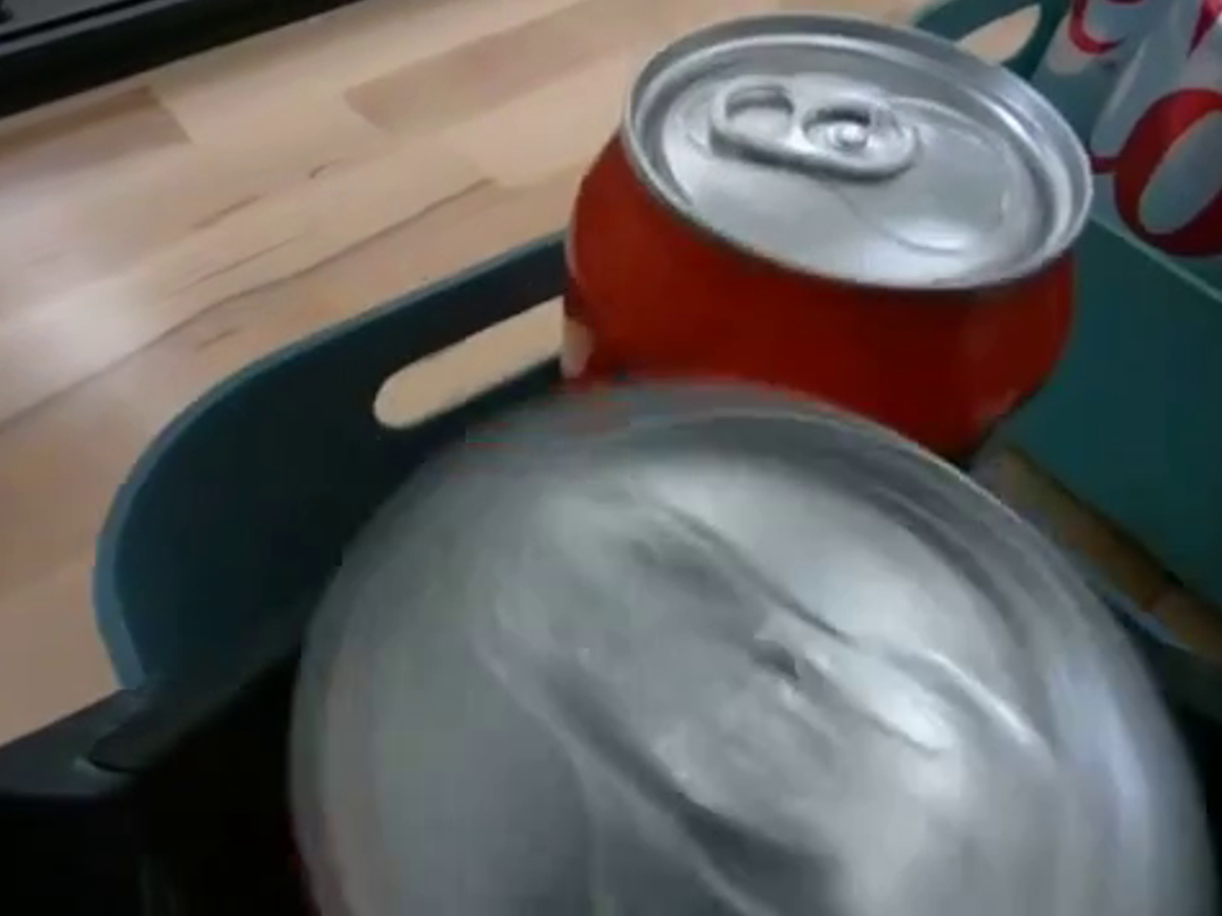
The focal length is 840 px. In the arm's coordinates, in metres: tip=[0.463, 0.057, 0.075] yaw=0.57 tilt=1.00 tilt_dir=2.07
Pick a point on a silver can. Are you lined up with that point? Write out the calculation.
Silver can: pixel (724, 680)
Going straight down, the gripper lands at: (673, 607)
Offset right in the picture ≈ -0.005 m, ignoring height (the point only appears right of the landing spot because of the viewpoint)
Offset up in the picture ≈ -0.026 m
Picture right, in the arm's axes = (cos(yaw), sin(yaw)) = (cos(0.57), sin(0.57)) = (0.842, 0.540)
Picture up, in the arm's axes = (-sin(yaw), cos(yaw)) = (-0.540, 0.842)
Move = offset right · picture right + offset up · picture up = -0.005 · (0.842, 0.540) + (-0.026) · (-0.540, 0.842) = (0.010, -0.025) m
New position = tip + move = (0.463, 0.057) + (0.010, -0.025) = (0.473, 0.032) m
Length of the move = √(0.010² + (-0.025)²) = 0.027 m
Lined up (within 0.02 m)? 0.027 ≥ 0.02, so no
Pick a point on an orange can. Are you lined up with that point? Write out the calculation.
Orange can: pixel (837, 191)
Going straight down, the gripper lands at: (673, 607)
Offset right in the picture ≈ 0.012 m
Offset up in the picture ≈ 0.028 m
Picture right, in the arm's axes = (cos(yaw), sin(yaw)) = (cos(0.57), sin(0.57)) = (0.842, 0.540)
Picture up, in the arm's axes = (-sin(yaw), cos(yaw)) = (-0.540, 0.842)
Move = offset right · picture right + offset up · picture up = 0.012 · (0.842, 0.540) + 0.028 · (-0.540, 0.842) = (-0.005, 0.030) m
New position = tip + move = (0.463, 0.057) + (-0.005, 0.030) = (0.458, 0.087) m
Length of the move = √((-0.005)² + 0.030²) = 0.030 m
Lined up (within 0.02 m)? 0.030 ≥ 0.02, so no
